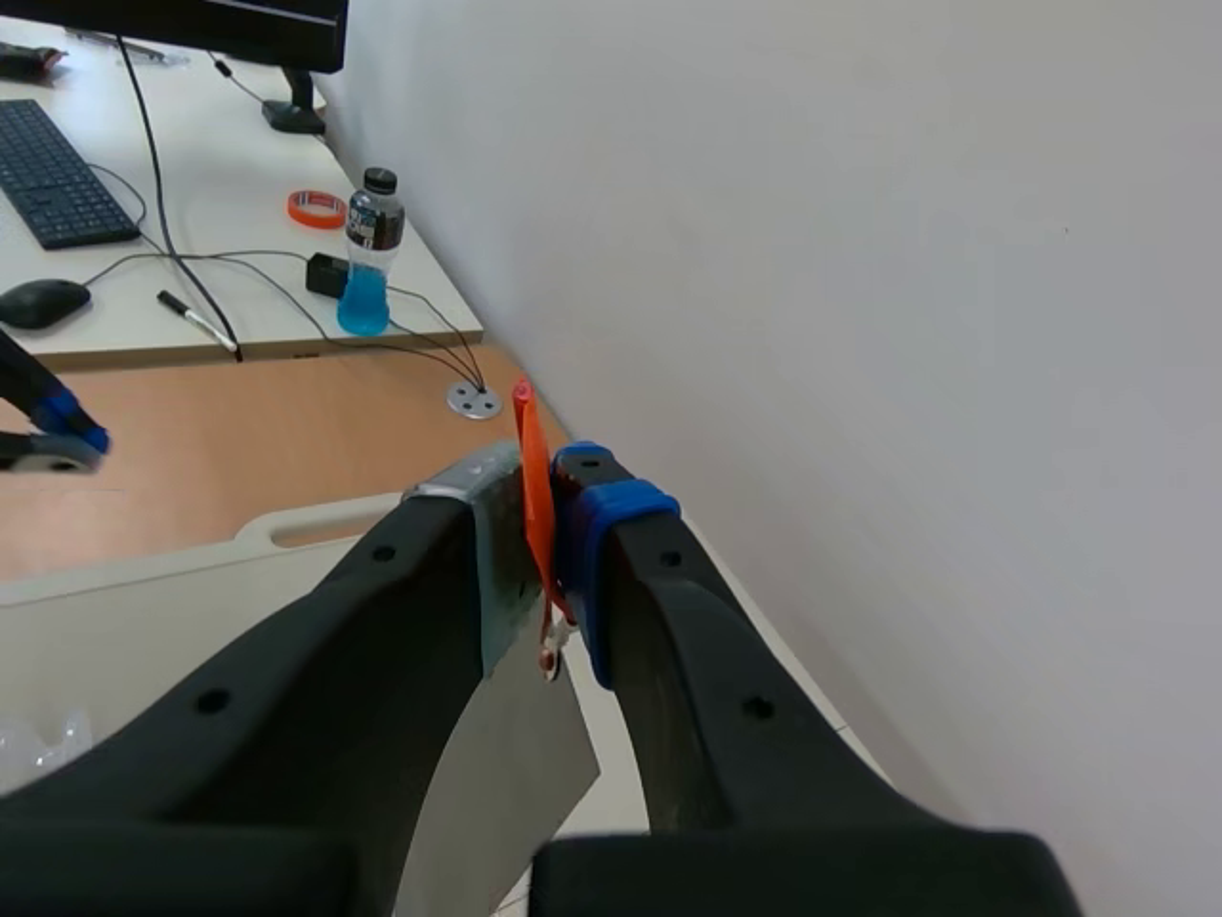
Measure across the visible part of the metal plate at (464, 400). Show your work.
Actual size ≈ 7.2 cm
Edges: (448, 394), (501, 409)
Size in pixels = √((501 − 448)² + (409 − 394)²) = 55 px
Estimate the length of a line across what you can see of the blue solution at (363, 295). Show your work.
Actual size ≈ 9.0 cm
Edges: (363, 266), (363, 335)
Size in pixels = 335 − 266 = 69 px
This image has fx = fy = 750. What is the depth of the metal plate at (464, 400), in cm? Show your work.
Distance from the camera = focal length × actual size / size in pixels = 750 × 7.2 / 55 = 98.2 cm
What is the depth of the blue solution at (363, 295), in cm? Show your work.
Distance from the camera = focal length × actual size / size in pixels = 750 × 9.0 / 69 = 97.8 cm
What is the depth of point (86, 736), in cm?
37.1
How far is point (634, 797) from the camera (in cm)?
44.4
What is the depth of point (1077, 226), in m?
0.494
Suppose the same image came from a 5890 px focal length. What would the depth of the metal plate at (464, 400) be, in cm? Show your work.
Distance from the camera = focal length × actual size / size in pixels = 5890 × 7.2 / 55 = 771.1 cm
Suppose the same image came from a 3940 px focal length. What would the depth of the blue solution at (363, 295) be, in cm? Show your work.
Distance from the camera = focal length × actual size / size in pixels = 3940 × 9.0 / 69 = 513.9 cm
